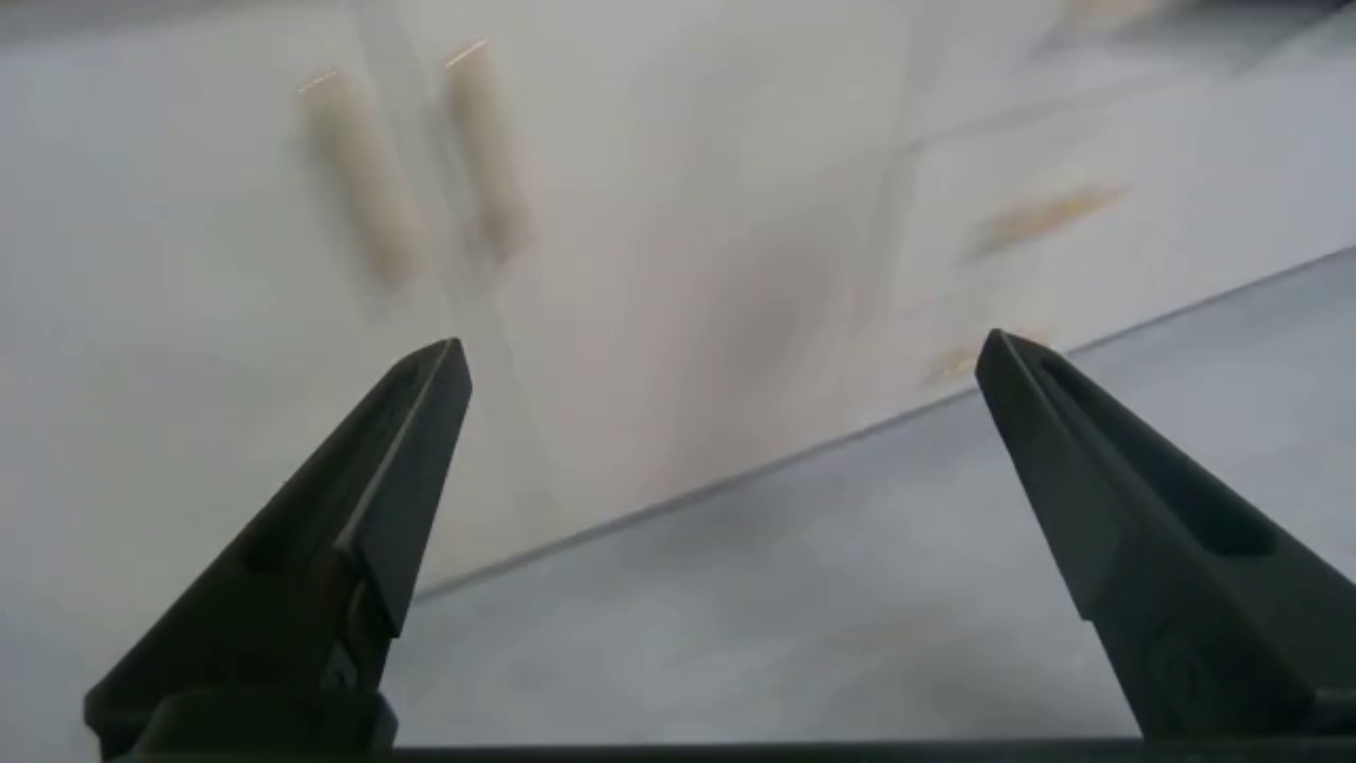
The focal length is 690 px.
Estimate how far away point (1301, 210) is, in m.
1.10
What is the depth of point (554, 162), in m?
0.49
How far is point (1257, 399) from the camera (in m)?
1.12
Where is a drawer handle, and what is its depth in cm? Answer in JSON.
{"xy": [473, 92], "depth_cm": 42.8}
